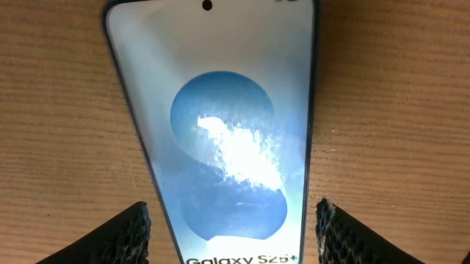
How big is the sideways gap from the hand to the phone at (214, 57), and which way? (Unit: meters) Answer in JSON. Positive means left.
Answer:
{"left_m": 0.007}
I'd like the distance from the camera to the phone at (214, 57). (Unit: meters) Answer in JSON.
Answer:
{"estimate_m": 0.086}
Which direction along the image's vertical axis must the gripper shift to point at the phone at (214, 57)? Answer in JSON.
Answer:
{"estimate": "up"}
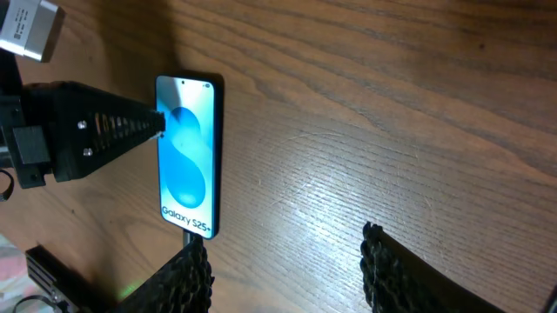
How big is the sideways gap from the hand to the phone at (190, 92), and which way? (Unit: meters) Answer in JSON. Count left as positive.
Answer:
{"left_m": 0.077}
I'd like the distance from the camera to the phone at (190, 92). (Unit: meters) Answer in JSON.
Answer:
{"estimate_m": 0.249}
Which direction along the image's vertical axis must the gripper shift to point at the phone at (190, 92)? Answer in JSON.
Answer:
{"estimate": "up"}
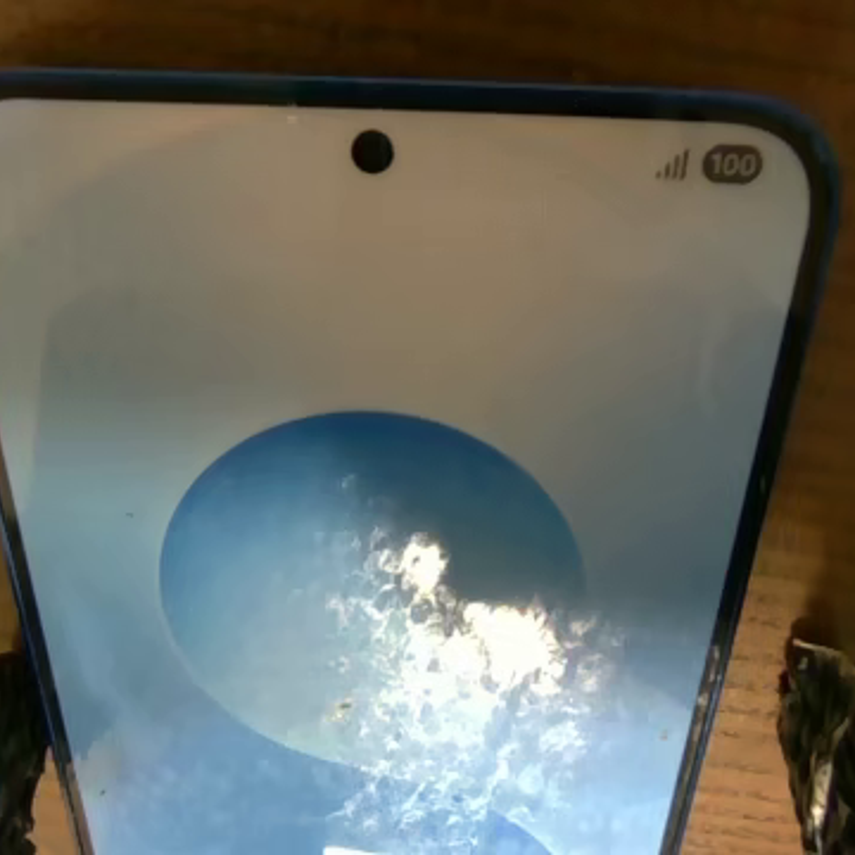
I'd like the distance from the camera to the phone at (385, 319). (Unit: meters) Answer in JSON.
Answer:
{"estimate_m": 0.067}
Which direction along the image's vertical axis must the gripper shift to point at the phone at (385, 319)? Answer in JSON.
Answer:
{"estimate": "up"}
